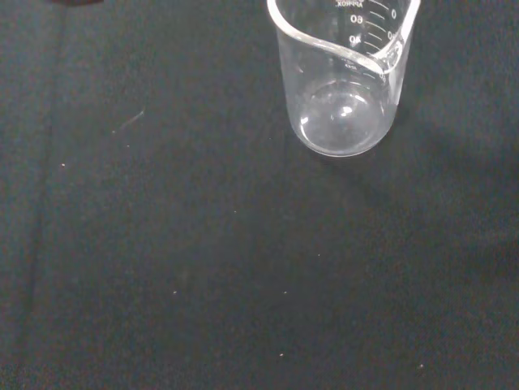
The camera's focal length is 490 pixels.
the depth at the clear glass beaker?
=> approximately 17.2 centimeters
